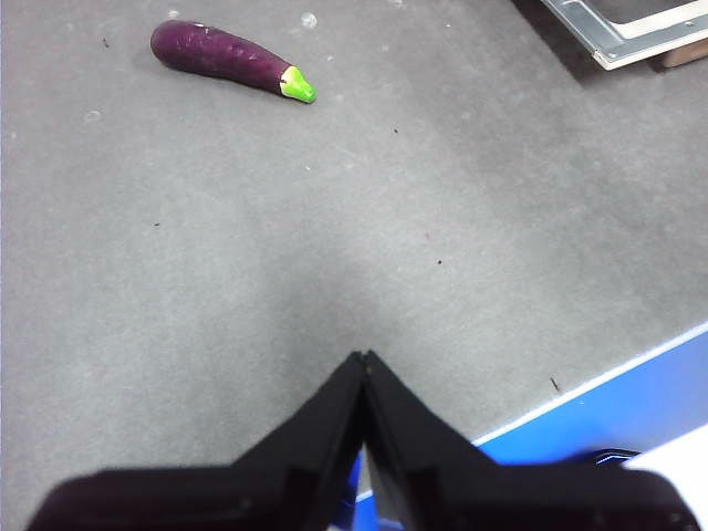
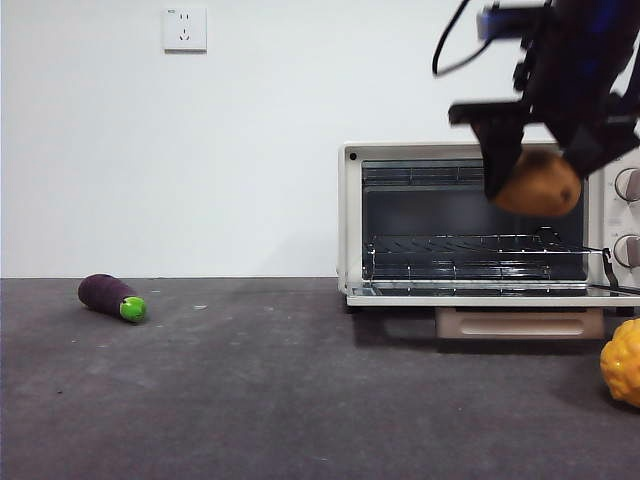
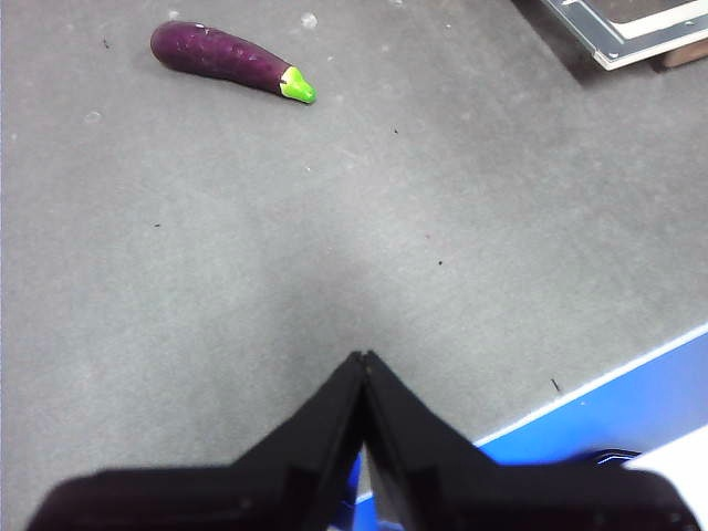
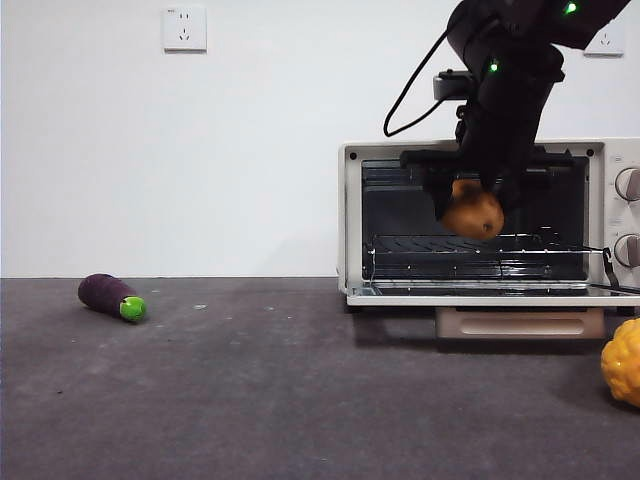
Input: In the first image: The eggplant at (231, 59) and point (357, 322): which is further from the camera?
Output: the eggplant at (231, 59)
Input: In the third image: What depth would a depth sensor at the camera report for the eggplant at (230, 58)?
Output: 448 mm
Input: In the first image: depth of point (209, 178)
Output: 428 mm
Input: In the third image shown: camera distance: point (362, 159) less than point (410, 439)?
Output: no
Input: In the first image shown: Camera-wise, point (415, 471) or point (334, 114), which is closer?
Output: point (415, 471)
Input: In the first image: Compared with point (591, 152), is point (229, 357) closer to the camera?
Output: yes
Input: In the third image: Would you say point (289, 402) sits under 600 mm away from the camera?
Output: yes
